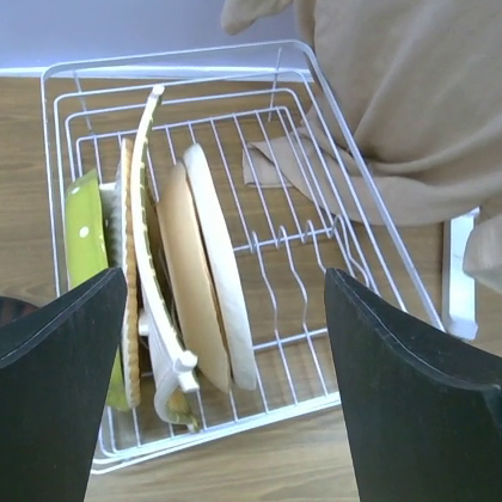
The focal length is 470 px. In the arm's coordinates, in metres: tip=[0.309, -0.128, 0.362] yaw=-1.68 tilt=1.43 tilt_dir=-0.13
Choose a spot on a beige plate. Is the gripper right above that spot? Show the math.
Beige plate: at (187, 275)
Spot straight below the gripper: (196, 425)
Offset right in the image ≈ -0.014 m
Offset up in the image ≈ 0.074 m
Image right, in the arm's axes = (cos(yaw), sin(yaw)) = (cos(-1.68), sin(-1.68)) = (-0.109, -0.994)
Image up, in the arm's axes = (-sin(yaw), cos(yaw)) = (0.994, -0.109)
Move = offset right × image right + offset up × image up = -0.014 × (-0.109, -0.994) + 0.074 × (0.994, -0.109) = (0.075, 0.006) m
Target = tip + move = (0.309, -0.128) + (0.075, 0.006) = (0.384, -0.122) m
Distance to move = √(0.075² + 0.006²) = 0.075 m
Lined up (within 0.02 m)? 0.075 ≥ 0.02, so no
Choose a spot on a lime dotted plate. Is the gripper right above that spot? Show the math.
Lime dotted plate: at (83, 228)
Spot straight below the gripper: (196, 425)
Offset right in the image ≈ -0.084 m
Offset up in the image ≈ 0.095 m
Image right, in the arm's axes = (cos(yaw), sin(yaw)) = (cos(-1.68), sin(-1.68)) = (-0.109, -0.994)
Image up, in the arm's axes = (-sin(yaw), cos(yaw)) = (0.994, -0.109)
Move = offset right × image right + offset up × image up = -0.084 × (-0.109, -0.994) + 0.095 × (0.994, -0.109) = (0.104, 0.073) m
Target = tip + move = (0.309, -0.128) + (0.104, 0.073) = (0.413, -0.055) m
Distance to move = √(0.104² + 0.073²) = 0.127 m
Lined up (within 0.02 m)? 0.127 ≥ 0.02, so no
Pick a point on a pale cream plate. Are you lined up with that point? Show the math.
Pale cream plate: at (219, 252)
Spot straight below the gripper: (196, 425)
Offset right in the image ≈ 0.006 m
Offset up in the image ≈ 0.079 m
Image right, in the arm's axes = (cos(yaw), sin(yaw)) = (cos(-1.68), sin(-1.68)) = (-0.109, -0.994)
Image up, in the arm's axes = (-sin(yaw), cos(yaw)) = (0.994, -0.109)
Move = offset right × image right + offset up × image up = 0.006 × (-0.109, -0.994) + 0.079 × (0.994, -0.109) = (0.078, -0.015) m
Target = tip + move = (0.309, -0.128) + (0.078, -0.015) = (0.387, -0.143) m
Distance to move = √(0.078² + (-0.015)²) = 0.079 m
Lined up (within 0.02 m)? 0.079 ≥ 0.02, so no
